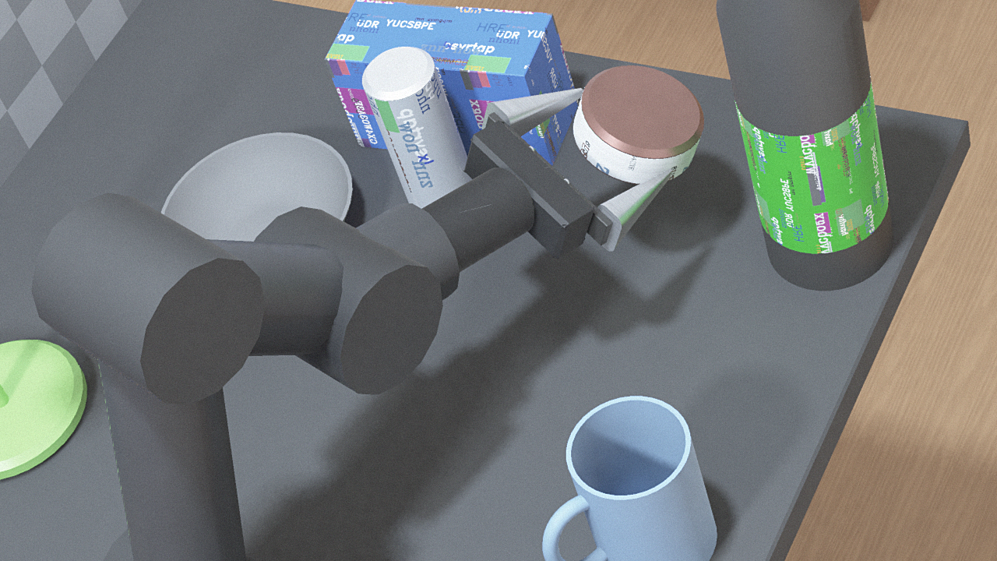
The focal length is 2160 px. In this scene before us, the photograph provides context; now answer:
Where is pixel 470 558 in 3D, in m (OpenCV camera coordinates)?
(-0.019, 0.181, 1.405)

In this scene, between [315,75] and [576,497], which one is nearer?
[576,497]

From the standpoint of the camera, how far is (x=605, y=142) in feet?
4.69

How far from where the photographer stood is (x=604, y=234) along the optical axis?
54.88 inches

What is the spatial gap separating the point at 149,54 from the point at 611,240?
0.57 m

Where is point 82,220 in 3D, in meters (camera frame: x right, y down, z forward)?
(-0.225, -0.033, 1.165)

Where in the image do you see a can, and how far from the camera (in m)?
(416, 123), 1.530 m

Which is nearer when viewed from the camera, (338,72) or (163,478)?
(163,478)

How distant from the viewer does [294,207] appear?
64.82 inches

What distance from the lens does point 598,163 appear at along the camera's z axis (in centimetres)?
144.5

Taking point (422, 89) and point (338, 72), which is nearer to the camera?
point (422, 89)

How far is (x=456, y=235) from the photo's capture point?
53.00 inches

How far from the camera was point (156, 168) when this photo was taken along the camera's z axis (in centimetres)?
171.7

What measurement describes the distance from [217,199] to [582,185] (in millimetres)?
284

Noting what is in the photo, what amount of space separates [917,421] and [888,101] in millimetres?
518

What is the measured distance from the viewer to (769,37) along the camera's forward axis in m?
1.31

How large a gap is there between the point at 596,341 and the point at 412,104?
8.30 inches

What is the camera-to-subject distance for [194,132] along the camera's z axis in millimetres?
1734
